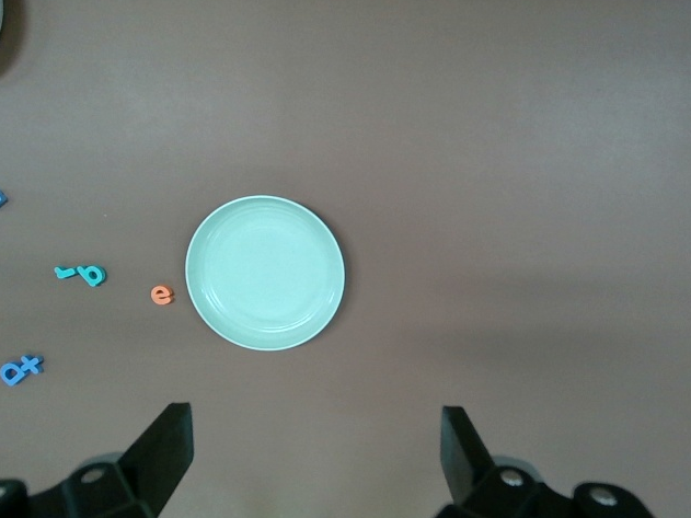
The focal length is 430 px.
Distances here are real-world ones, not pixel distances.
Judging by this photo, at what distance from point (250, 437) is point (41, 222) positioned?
400 millimetres

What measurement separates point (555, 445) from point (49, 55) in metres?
0.823

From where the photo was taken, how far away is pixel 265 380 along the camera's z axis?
0.580 meters

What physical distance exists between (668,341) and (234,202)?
58.4cm

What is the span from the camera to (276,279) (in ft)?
1.792

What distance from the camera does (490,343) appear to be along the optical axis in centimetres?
55.6

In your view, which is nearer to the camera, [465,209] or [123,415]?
[465,209]

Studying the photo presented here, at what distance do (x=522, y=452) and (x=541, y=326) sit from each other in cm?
18.7

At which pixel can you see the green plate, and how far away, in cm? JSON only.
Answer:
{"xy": [266, 272], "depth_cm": 54.5}

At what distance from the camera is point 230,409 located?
0.591 m

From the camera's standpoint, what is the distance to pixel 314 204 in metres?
0.529

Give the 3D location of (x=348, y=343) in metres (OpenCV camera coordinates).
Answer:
(0.004, 0.112, 0.563)

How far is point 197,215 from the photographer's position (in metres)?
0.537

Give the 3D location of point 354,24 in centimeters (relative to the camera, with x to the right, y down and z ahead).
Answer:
(1.0, -27.1, 48.8)

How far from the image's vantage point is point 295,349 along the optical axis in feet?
1.866

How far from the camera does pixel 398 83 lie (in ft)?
1.634

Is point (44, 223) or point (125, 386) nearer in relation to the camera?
point (44, 223)

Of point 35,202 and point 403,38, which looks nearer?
point 403,38
